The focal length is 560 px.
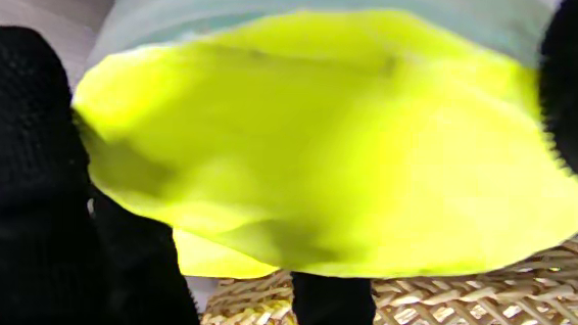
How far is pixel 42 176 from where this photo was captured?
0.08 m

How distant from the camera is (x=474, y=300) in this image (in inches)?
9.62

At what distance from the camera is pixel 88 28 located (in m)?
0.13

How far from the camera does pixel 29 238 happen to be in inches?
3.05

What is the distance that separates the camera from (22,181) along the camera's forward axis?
0.258 feet

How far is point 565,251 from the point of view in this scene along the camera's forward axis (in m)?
0.27

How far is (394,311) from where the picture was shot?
0.25 m

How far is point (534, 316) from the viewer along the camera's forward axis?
0.24 m
